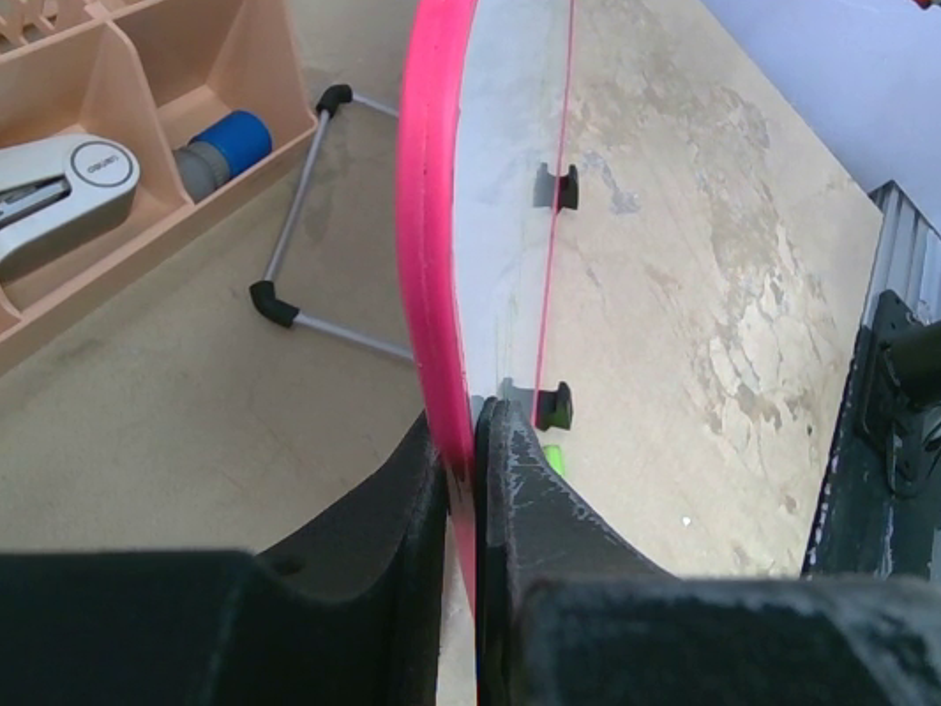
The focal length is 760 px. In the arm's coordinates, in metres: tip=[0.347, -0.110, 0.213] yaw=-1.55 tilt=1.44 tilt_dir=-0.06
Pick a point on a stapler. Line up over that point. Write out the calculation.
Stapler: pixel (43, 195)
Going straight down, the gripper lands at: (214, 598)
Gap right in the image ≈ -0.100 m
Gap up in the image ≈ 0.115 m
Image right, in the arm's axes = (cos(yaw), sin(yaw)) = (cos(-1.55), sin(-1.55)) = (0.021, -1.000)
Image up, in the arm's axes = (-sin(yaw), cos(yaw)) = (1.000, 0.021)
Move = gap right × image right + gap up × image up = -0.100 × (0.021, -1.000) + 0.115 × (1.000, 0.021) = (0.113, 0.102) m
New position = tip + move = (0.347, -0.110) + (0.113, 0.102) = (0.460, -0.008) m
Distance to move = √(0.113² + 0.102²) = 0.152 m
Already lined up (within 0.02 m)? 0.152 ≥ 0.02, so no
